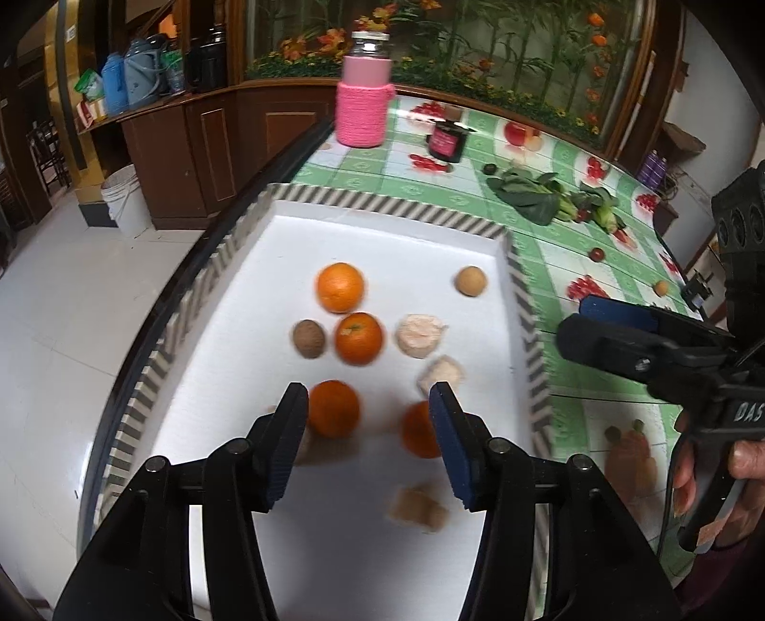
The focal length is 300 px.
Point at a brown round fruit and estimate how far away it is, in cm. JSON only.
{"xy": [309, 338], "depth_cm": 17.1}
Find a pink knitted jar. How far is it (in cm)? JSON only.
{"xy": [364, 96], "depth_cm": 32.6}
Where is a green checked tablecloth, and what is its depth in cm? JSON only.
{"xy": [564, 268], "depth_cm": 27.9}
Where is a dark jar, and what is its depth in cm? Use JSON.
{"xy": [447, 141], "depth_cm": 37.7}
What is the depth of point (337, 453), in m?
0.148
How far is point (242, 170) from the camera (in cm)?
125.1
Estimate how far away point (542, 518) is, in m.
0.106
